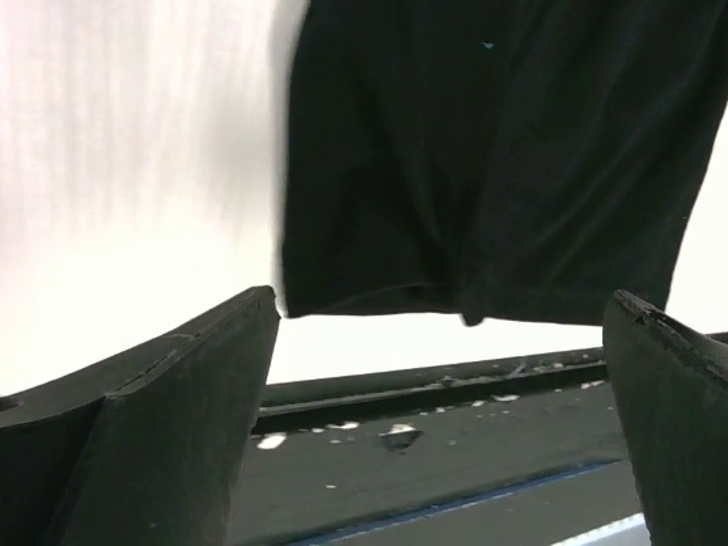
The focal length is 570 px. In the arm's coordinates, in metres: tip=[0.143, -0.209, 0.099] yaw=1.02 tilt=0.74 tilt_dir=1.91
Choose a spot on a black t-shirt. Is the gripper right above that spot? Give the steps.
Black t-shirt: at (523, 45)
Going straight down, the gripper lands at: (324, 220)
Offset right in the image ≈ 0.089 m
Offset up in the image ≈ 0.065 m
Image right, in the arm's axes = (cos(yaw), sin(yaw)) = (cos(1.02), sin(1.02)) = (0.523, 0.852)
Image up, in the arm's axes = (-sin(yaw), cos(yaw)) = (-0.852, 0.523)
Move = offset right · image right + offset up · image up = 0.089 · (0.523, 0.852) + 0.065 · (-0.852, 0.523) = (-0.009, 0.110) m
Goal = tip + move = (0.143, -0.209) + (-0.009, 0.110) = (0.134, -0.099) m
Length of the move = √((-0.009)² + 0.110²) = 0.110 m
Lined up (within 0.02 m)? 0.110 ≥ 0.02, so no
